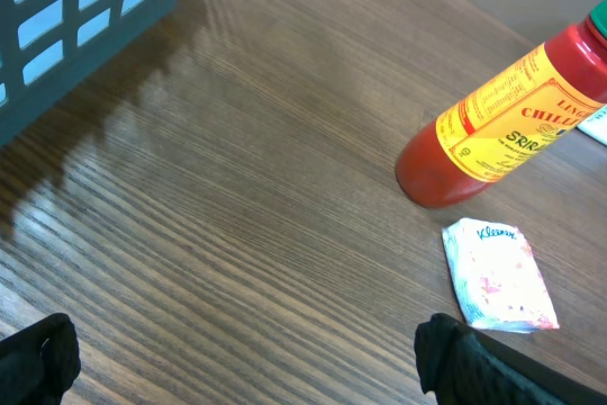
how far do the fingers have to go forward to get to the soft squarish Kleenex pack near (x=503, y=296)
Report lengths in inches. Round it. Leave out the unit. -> 4
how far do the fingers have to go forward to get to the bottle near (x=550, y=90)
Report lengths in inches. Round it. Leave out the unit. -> 5
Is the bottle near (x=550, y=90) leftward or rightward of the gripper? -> right
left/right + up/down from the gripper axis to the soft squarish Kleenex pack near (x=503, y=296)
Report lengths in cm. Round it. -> 16 to the right, 8 down
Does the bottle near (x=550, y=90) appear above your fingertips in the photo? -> yes
